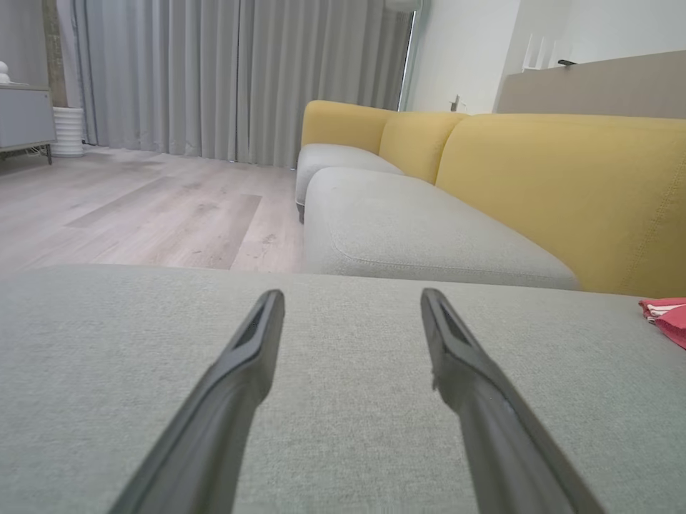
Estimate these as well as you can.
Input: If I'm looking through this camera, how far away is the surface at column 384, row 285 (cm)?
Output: Roughly 45.1cm
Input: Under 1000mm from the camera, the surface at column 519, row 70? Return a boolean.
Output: False
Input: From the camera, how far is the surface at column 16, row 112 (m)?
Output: Roughly 1.996m
